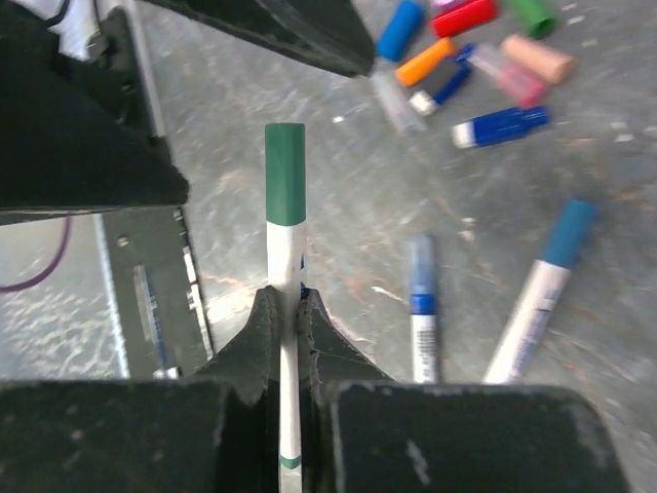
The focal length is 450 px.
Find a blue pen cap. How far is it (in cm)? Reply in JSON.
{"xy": [573, 226], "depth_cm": 19.6}
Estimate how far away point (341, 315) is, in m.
0.278
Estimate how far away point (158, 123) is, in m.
0.401
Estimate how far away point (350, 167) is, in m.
0.277
